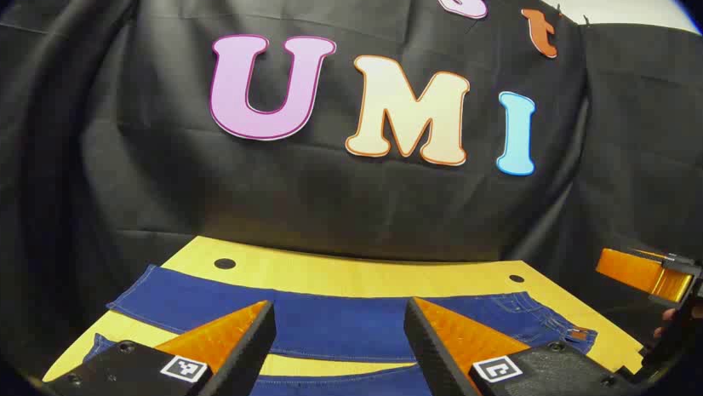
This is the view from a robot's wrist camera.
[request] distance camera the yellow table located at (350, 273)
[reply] 24.5 inches.
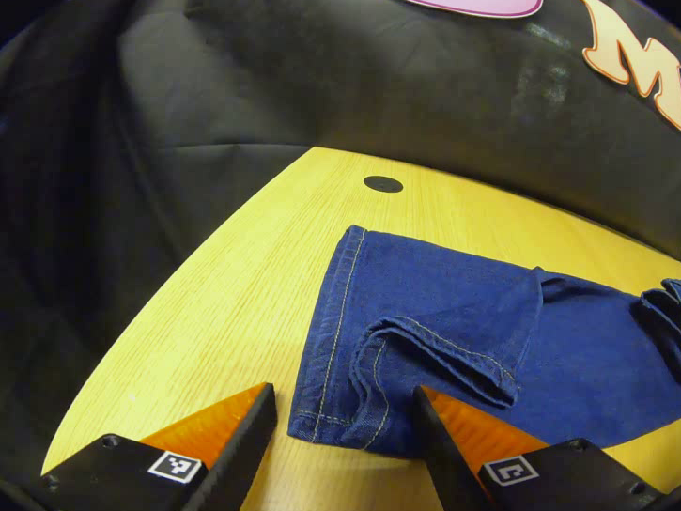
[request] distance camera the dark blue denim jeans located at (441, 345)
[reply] 6.1 inches.
